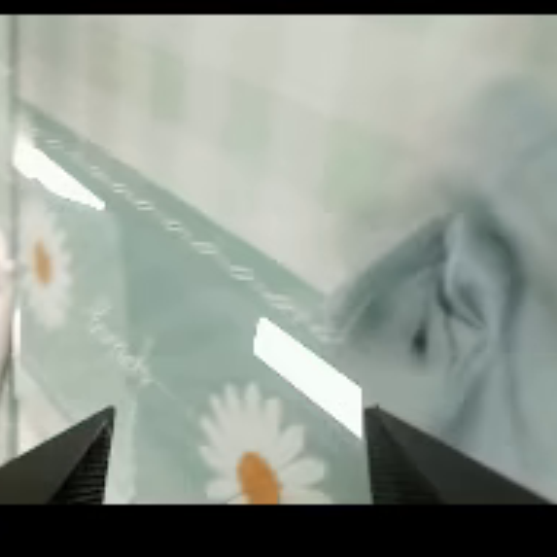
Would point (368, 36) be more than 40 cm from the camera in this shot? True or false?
false
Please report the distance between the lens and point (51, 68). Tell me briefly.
54.4 cm, roughly.
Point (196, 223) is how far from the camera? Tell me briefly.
41.0 cm or so.
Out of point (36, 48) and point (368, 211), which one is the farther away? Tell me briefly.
Point (36, 48) lies farther out.
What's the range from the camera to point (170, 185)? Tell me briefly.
Estimated at 42.7 cm.
